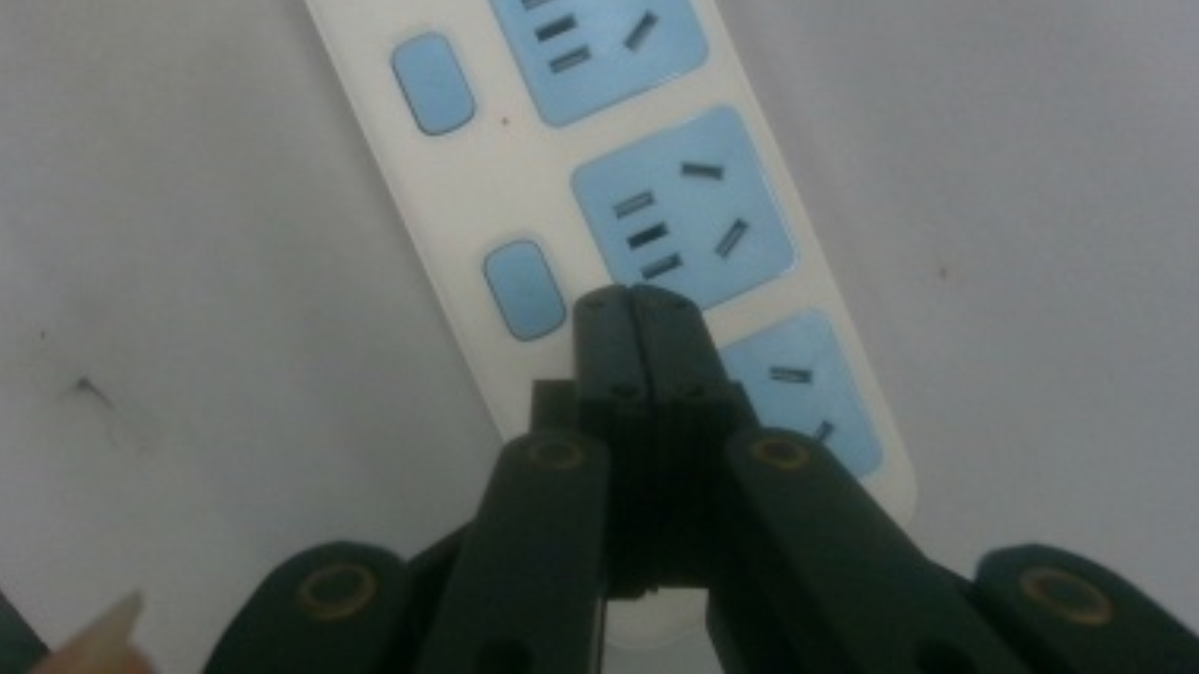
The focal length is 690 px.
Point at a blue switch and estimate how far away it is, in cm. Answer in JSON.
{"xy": [526, 289], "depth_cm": 13.0}
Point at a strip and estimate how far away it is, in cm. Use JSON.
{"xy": [374, 90], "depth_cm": 12.8}
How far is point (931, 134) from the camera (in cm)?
16.0
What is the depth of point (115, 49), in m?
0.153
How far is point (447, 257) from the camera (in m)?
0.130
